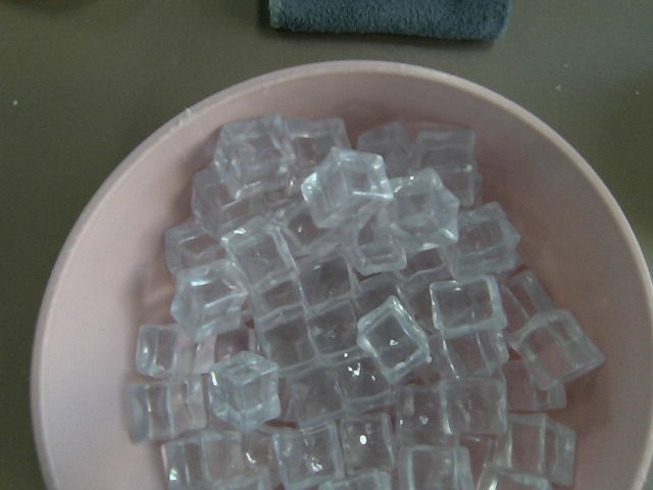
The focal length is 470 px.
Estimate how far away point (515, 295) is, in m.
0.19
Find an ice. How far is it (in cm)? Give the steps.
Position in the image: (391, 336)
Edges: (370, 312), (414, 367)
Size in the image = √((414 - 370)² + (367 - 312)²) = 70 px
True size ≈ 2.9 cm
Depth = focal length · true size / size in the image = 470 · 2.9 / 70 = 19.5 cm
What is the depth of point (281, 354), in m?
0.20
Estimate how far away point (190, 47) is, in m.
0.24
